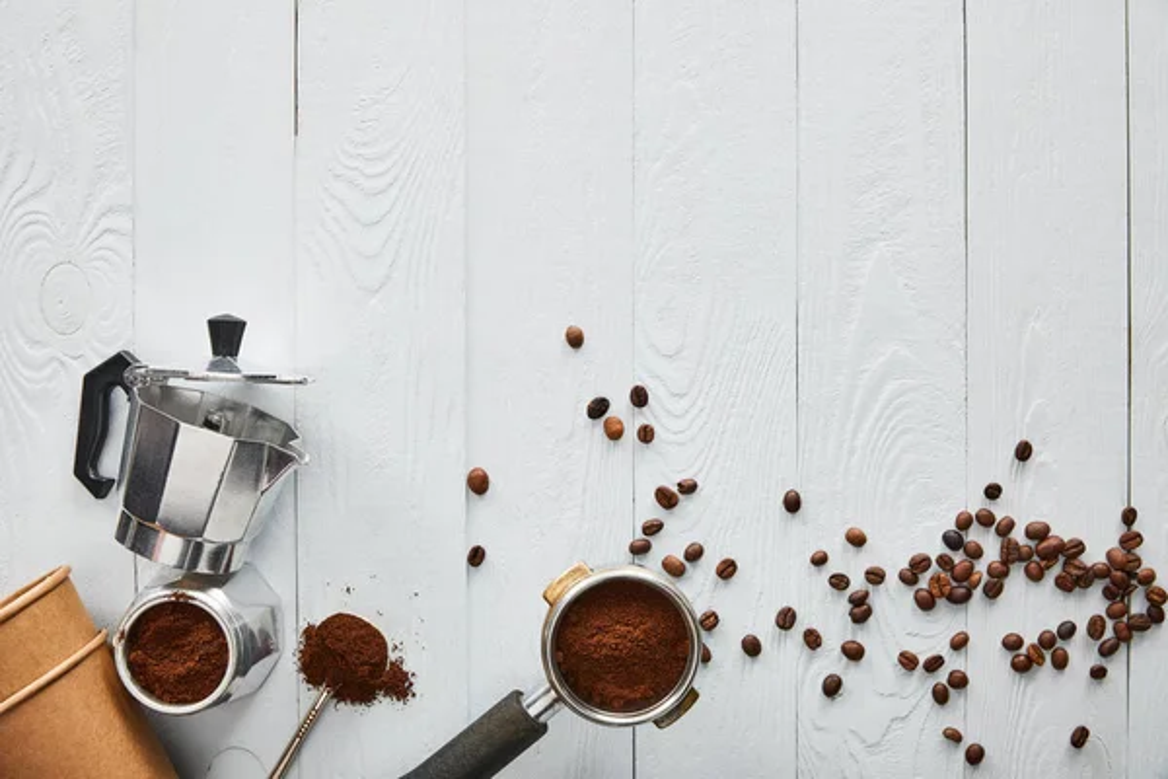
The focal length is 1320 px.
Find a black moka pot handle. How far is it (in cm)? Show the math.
Location: (98, 419)
Endpoints: (86, 487), (113, 355)
Size in the image = sqrt((113 - 86)^2 + (487 - 355)^2) = 135 px
Real size ≈ 6.1 cm
Distance = focal length * real size / size in the image = 1320 * 6.1 / 135 = 59.6 cm
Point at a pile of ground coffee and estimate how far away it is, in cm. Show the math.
Location: (621, 647)
Endpoints: (555, 661), (688, 631)
Size in the image = sqrt((688 - 555)^2 + (661 - 631)^2) = 136 px
Real size ≈ 5.6 cm
Distance = focal length * real size / size in the image = 1320 * 5.6 / 136 = 54.4 cm
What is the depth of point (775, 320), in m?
0.611
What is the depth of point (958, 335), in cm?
61.5
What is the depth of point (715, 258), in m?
0.609
